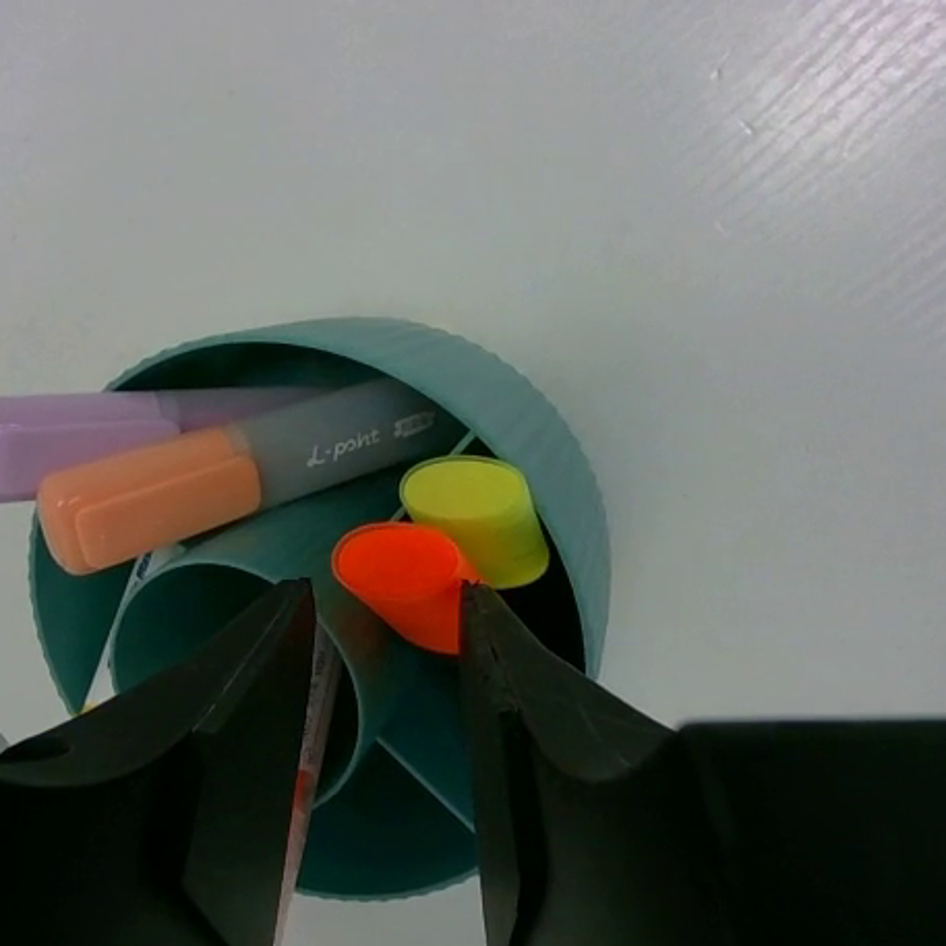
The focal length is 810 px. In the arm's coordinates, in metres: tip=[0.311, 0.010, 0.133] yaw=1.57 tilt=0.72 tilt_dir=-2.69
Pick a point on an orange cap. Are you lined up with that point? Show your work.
Orange cap: at (404, 570)
Where the gripper would land if lowered vertically: (383, 594)
Offset right in the picture ≈ 0.004 m
Offset up in the picture ≈ 0.004 m
Picture right, in the arm's axes = (cos(yaw), sin(yaw)) = (cos(1.57), sin(1.57)) = (0.001, 1.000)
Picture up, in the arm's axes = (-sin(yaw), cos(yaw)) = (-1.000, 0.001)
Move = offset right × picture right + offset up × picture up = 0.004 × (0.001, 1.000) + 0.004 × (-1.000, 0.001) = (-0.004, 0.004) m
New position = tip + move = (0.311, 0.010) + (-0.004, 0.004) = (0.307, 0.014) m
Length of the move = √((-0.004)² + 0.004²) = 0.006 m
Lined up (within 0.02 m)? 0.006 < 0.02, so yes
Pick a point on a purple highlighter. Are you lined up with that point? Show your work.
Purple highlighter: at (19, 439)
Where the gripper would land if lowered vertically: (383, 594)
Offset right in the picture ≈ -0.077 m
Offset up in the picture ≈ 0.026 m
Picture right, in the arm's axes = (cos(yaw), sin(yaw)) = (cos(1.57), sin(1.57)) = (0.001, 1.000)
Picture up, in the arm's axes = (-sin(yaw), cos(yaw)) = (-1.000, 0.001)
Move = offset right × picture right + offset up × picture up = -0.077 × (0.001, 1.000) + 0.026 × (-1.000, 0.001) = (-0.026, -0.077) m
New position = tip + move = (0.311, 0.010) + (-0.026, -0.077) = (0.285, -0.067) m
Length of the move = √((-0.026)² + (-0.077)²) = 0.081 m
Lined up (within 0.02 m)? 0.081 ≥ 0.02, so no
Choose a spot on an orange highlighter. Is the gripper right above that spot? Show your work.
Orange highlighter: at (125, 506)
Where the gripper would land if lowered vertically: (383, 594)
Offset right in the picture ≈ -0.055 m
Offset up in the picture ≈ 0.013 m
Picture right, in the arm's axes = (cos(yaw), sin(yaw)) = (cos(1.57), sin(1.57)) = (0.001, 1.000)
Picture up, in the arm's axes = (-sin(yaw), cos(yaw)) = (-1.000, 0.001)
Move = offset right × picture right + offset up × picture up = -0.055 × (0.001, 1.000) + 0.013 × (-1.000, 0.001) = (-0.013, -0.055) m
New position = tip + move = (0.311, 0.010) + (-0.013, -0.055) = (0.298, -0.045) m
Length of the move = √((-0.013)² + (-0.055)²) = 0.057 m
Lined up (within 0.02 m)? 0.057 ≥ 0.02, so no
